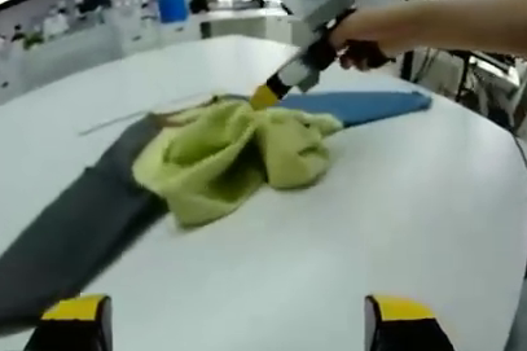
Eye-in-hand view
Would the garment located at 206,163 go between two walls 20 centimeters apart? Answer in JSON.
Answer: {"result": true}
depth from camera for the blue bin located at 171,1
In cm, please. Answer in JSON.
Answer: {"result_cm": 211.3}
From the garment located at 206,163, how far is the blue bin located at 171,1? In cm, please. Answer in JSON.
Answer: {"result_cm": 258.1}
